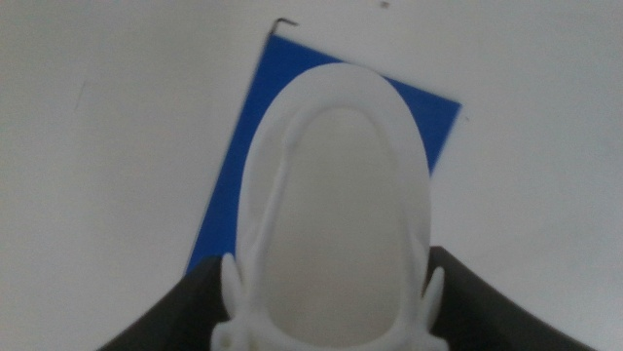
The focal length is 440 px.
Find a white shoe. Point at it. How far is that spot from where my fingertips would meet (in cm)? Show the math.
Where the fingertips would meet: at (330, 283), depth ≈ 11.9 cm
White shoe: at (323, 277), depth ≈ 12.1 cm
Forward = object depth - fingertip depth = 12.1 - 11.9 = 0.2 cm
Right of the fingertips ≈ -0.2 cm
Down from the fingertips ≈ -0.1 cm
Distance = √(forward² + right² + down²) = √(0.2² + (-0.2)² + (-0.1)²) = 0.3 cm
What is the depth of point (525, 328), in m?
0.078
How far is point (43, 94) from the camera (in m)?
0.232
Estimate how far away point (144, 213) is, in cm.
23.0
